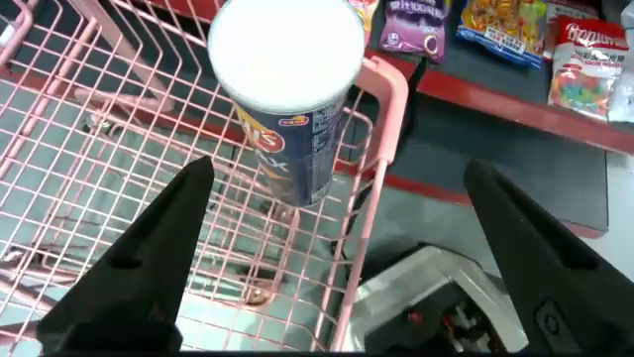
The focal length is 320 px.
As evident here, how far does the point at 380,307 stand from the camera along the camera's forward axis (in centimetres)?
76.5

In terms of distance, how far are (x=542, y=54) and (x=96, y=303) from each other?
0.710 metres

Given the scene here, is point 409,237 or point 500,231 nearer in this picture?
point 500,231

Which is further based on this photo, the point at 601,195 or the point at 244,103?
the point at 601,195

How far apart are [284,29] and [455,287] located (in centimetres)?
81.4

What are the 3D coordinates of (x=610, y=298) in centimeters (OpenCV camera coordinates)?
(6.4, 2.5, 7.1)

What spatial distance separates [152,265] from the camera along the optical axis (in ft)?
0.269

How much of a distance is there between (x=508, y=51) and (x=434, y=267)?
502mm

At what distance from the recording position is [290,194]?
27.4cm

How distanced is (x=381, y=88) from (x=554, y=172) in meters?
1.021

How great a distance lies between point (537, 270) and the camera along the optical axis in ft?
0.284

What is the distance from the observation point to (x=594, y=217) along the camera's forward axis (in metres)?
1.025

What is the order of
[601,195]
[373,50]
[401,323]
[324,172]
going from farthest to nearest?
[601,195] → [401,323] → [373,50] → [324,172]

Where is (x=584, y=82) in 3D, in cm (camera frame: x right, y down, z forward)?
(45.6, -18.0, 55.7)

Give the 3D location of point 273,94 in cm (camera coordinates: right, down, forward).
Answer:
(-2.0, -4.0, 13.9)

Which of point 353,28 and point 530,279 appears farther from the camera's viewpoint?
point 353,28

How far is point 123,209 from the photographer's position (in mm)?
863

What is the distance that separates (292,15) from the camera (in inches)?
5.72

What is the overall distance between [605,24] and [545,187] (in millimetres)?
557

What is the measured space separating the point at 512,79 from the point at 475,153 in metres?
0.447

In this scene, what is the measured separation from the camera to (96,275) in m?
0.077

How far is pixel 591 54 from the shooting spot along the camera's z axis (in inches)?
21.78

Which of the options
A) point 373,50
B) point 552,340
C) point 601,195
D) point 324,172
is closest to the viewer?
point 552,340
